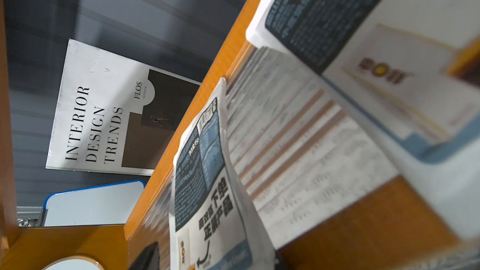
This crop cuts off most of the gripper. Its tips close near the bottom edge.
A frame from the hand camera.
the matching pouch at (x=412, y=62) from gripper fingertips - 0.097 m.
